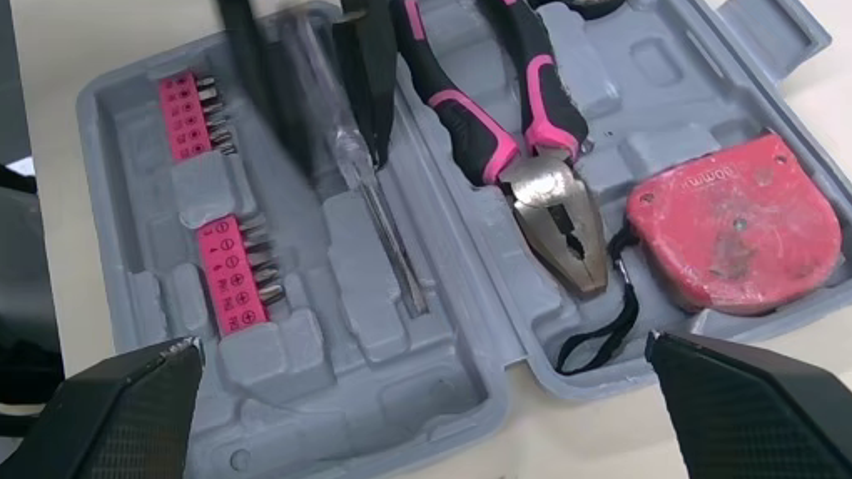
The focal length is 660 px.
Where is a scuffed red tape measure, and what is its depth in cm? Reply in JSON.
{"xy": [739, 229], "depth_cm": 21.1}
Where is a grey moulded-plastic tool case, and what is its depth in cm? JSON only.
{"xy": [346, 393], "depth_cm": 21.8}
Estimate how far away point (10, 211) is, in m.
0.380
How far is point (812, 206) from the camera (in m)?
0.209
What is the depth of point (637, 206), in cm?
22.3
